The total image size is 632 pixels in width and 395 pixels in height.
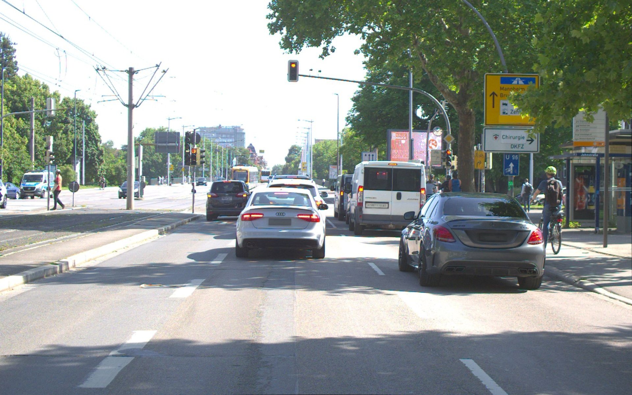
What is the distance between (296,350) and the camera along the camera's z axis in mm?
10327

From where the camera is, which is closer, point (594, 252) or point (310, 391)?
point (310, 391)

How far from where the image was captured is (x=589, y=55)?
2222 centimetres

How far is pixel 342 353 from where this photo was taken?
10.2 meters

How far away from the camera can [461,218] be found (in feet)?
52.8

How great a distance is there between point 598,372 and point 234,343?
3.37m

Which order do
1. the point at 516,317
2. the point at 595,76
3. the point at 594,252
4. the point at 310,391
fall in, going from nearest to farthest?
the point at 310,391 → the point at 516,317 → the point at 595,76 → the point at 594,252

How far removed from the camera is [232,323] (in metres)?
12.1

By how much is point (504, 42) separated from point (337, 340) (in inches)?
1152

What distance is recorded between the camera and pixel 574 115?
21664 millimetres

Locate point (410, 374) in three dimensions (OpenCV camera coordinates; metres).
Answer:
(0.78, 1.46, 9.14)

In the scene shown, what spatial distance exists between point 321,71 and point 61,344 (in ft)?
146

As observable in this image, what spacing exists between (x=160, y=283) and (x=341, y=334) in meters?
6.00

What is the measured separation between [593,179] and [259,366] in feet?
92.9

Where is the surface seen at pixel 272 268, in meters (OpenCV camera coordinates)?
(-0.75, 1.33, 20.13)

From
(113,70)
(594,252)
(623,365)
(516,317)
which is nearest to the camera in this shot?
(623,365)

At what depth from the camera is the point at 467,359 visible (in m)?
10.0

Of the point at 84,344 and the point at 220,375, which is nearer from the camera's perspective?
the point at 220,375

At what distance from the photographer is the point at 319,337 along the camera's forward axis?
11046 mm

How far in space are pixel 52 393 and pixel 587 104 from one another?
15.6 metres

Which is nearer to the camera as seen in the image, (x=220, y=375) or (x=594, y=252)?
(x=220, y=375)

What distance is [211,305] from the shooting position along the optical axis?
1374 centimetres

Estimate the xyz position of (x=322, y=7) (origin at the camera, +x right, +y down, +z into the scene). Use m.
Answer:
(0.31, -6.33, 38.65)
